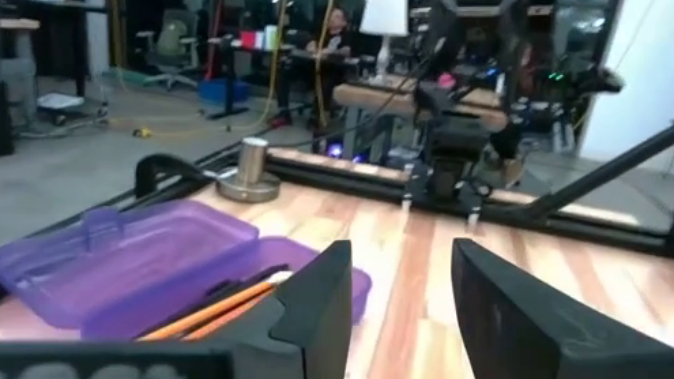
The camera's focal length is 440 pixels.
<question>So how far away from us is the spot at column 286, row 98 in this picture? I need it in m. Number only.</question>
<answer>4.009</answer>
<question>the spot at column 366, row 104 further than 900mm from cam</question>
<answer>yes</answer>
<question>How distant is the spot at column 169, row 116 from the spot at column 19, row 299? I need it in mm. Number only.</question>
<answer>4139</answer>
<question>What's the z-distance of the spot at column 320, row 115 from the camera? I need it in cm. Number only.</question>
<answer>375.3</answer>
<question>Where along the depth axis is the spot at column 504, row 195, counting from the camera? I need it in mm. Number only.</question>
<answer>766</answer>
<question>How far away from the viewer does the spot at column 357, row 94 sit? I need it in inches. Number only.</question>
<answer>75.9</answer>
